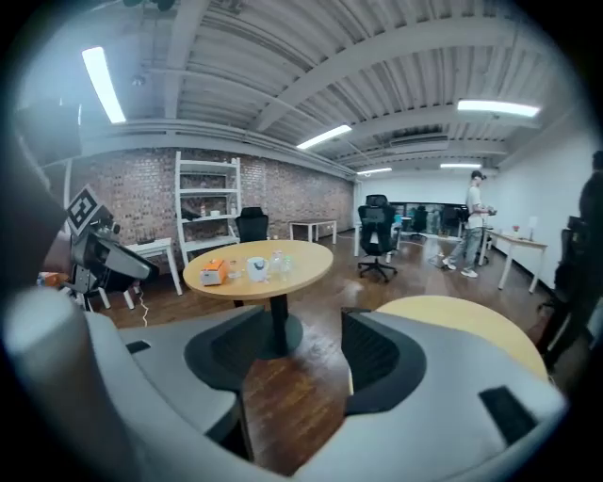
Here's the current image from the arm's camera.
Query: how far is it the spot at column 193, row 223 to the spot at column 306, row 149
Give it in feet.
Result: Roughly 10.8 feet.
Query: Need depth of the spot at column 298, row 337 from the camera. Give it in feet.
Result: Roughly 3.5 feet.
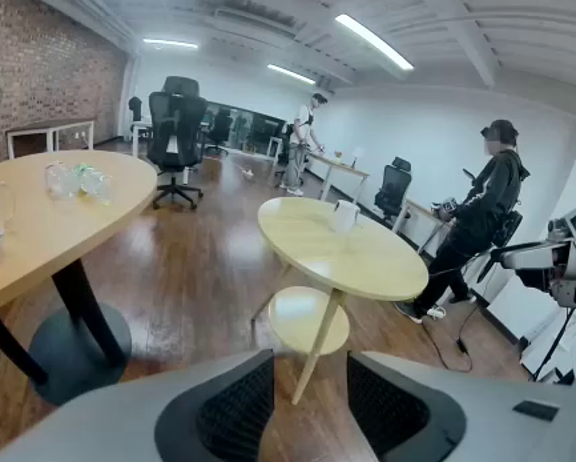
Query: how far is it the spot at column 310, row 183 to the spot at column 440, row 336
Give it in feet.
Result: Roughly 14.1 feet.
Query: Need depth of the spot at column 421, row 141 from the camera. Give it in feet.
Result: Roughly 8.8 feet.
